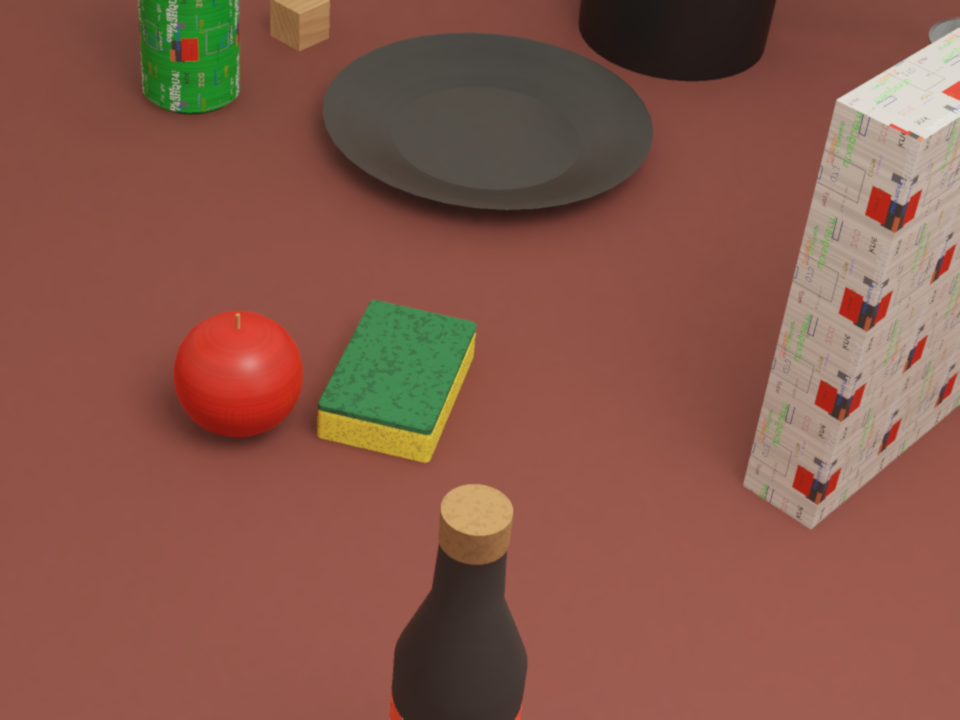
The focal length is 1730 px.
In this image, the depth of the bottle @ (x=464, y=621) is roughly 0.73 meters.
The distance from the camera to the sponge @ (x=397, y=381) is 1.08 meters.
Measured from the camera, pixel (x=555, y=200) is 1.27 meters away.
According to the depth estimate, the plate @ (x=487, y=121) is 1.37 meters from the camera.
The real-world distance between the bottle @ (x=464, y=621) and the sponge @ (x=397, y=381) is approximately 0.36 meters.
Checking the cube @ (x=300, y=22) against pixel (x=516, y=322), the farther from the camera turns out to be the cube @ (x=300, y=22).
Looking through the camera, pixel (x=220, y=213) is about 1.26 meters away.
